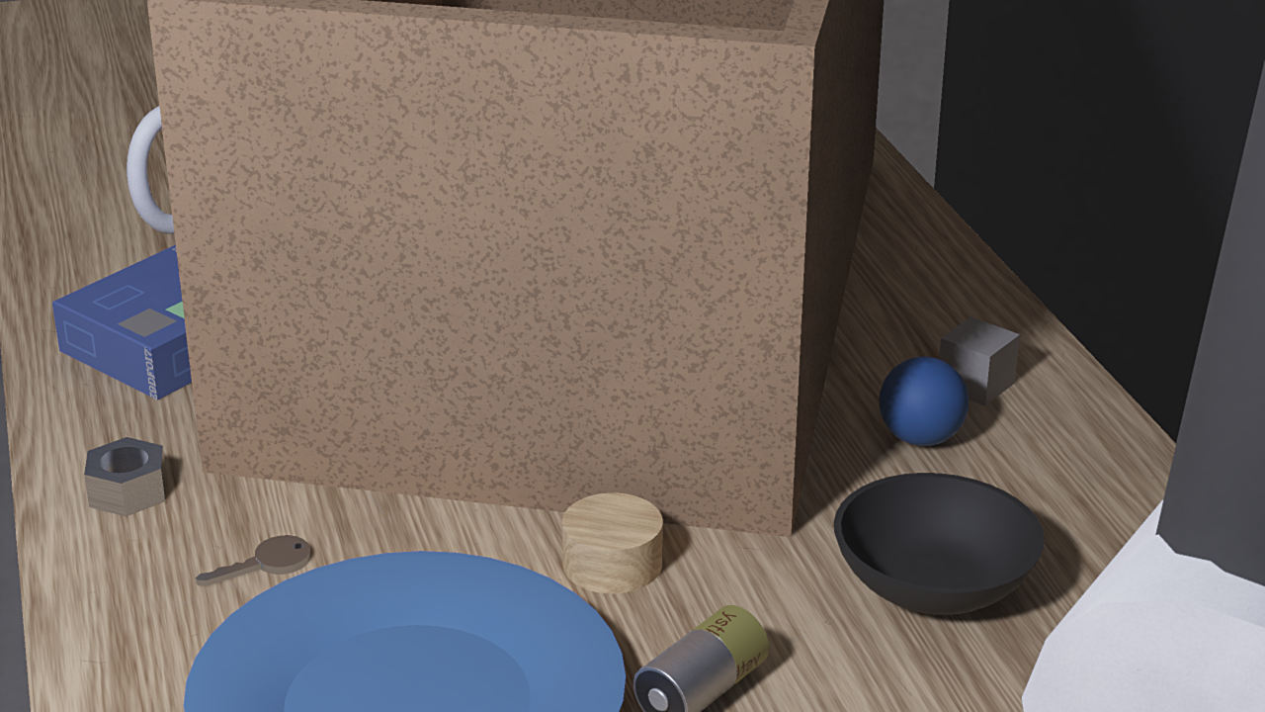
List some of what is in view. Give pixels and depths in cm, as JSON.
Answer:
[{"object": "cube", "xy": [981, 358], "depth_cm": 98.4}, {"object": "battery", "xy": [703, 663], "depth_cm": 79.3}]

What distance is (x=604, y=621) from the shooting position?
82.9 centimetres

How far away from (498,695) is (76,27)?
749mm

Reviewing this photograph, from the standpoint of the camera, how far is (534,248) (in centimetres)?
85.7

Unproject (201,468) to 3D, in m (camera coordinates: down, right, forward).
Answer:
(0.049, -0.190, 0.947)

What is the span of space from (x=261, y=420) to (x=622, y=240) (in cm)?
18.8

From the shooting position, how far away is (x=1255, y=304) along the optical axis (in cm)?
46.6

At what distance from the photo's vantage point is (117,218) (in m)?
1.159

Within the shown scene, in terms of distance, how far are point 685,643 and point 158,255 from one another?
0.396 meters

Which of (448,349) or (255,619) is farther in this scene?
(448,349)

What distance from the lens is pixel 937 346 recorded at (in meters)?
1.041

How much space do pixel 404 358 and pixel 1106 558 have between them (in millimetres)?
303

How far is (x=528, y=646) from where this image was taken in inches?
32.57

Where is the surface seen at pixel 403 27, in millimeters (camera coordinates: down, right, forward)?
(-125, -87, 819)

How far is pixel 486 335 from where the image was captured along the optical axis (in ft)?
2.892

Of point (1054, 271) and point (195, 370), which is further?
point (1054, 271)

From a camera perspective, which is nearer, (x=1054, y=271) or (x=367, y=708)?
(x=367, y=708)

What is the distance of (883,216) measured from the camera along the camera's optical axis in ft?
3.816
